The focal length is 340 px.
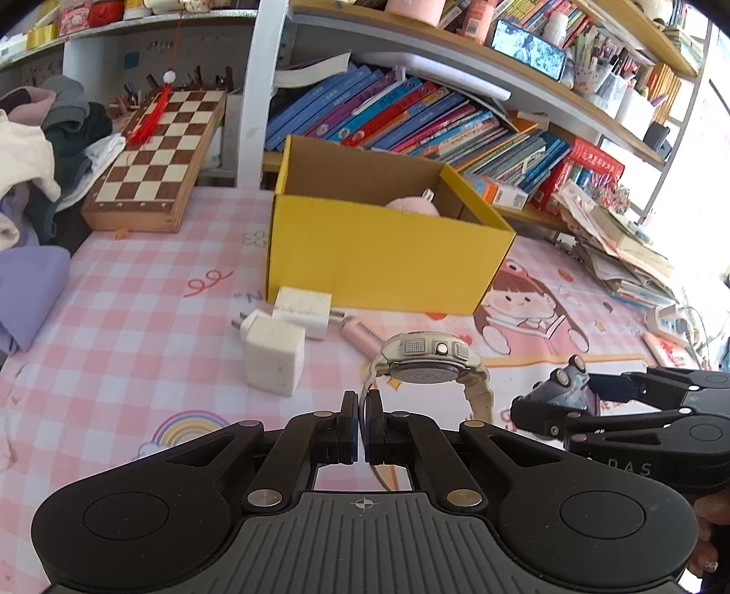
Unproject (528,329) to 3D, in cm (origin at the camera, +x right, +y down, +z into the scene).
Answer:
(21.1, 1.7, 40.8)

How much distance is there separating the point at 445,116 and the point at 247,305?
504mm

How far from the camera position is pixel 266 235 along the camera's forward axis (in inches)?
16.64

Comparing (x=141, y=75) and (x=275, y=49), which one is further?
(x=141, y=75)

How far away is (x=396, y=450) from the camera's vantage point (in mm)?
94

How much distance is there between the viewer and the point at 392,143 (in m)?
0.578

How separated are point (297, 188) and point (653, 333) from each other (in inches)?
28.02

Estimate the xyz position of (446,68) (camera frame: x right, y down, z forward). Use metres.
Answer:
(0.117, -0.359, 0.389)

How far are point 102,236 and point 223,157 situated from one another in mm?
281

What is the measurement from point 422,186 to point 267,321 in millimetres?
349

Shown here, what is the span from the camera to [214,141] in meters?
0.507

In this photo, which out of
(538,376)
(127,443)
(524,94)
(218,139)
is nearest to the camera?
(127,443)

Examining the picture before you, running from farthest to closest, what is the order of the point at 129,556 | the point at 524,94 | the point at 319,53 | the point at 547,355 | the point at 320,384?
the point at 524,94 → the point at 319,53 → the point at 547,355 → the point at 320,384 → the point at 129,556

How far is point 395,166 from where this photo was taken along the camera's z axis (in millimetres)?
458

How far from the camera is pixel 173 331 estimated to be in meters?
0.278

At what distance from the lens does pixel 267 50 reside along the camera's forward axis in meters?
0.363

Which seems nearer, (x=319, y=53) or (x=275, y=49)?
(x=275, y=49)

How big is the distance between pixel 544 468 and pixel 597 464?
0.014 meters

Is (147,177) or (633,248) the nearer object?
(147,177)

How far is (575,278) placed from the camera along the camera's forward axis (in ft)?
1.882

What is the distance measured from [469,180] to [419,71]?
0.240 metres

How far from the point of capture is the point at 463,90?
0.517 meters

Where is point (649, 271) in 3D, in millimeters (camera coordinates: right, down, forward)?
(557, -88, 495)
